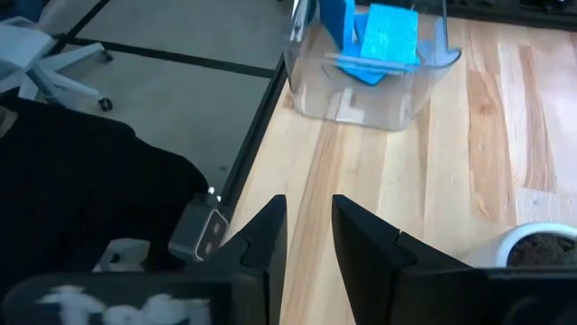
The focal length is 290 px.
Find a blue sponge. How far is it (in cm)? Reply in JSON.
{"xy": [391, 32], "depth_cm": 36.6}
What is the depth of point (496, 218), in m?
0.290
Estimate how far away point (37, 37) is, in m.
0.593
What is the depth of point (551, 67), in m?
0.389
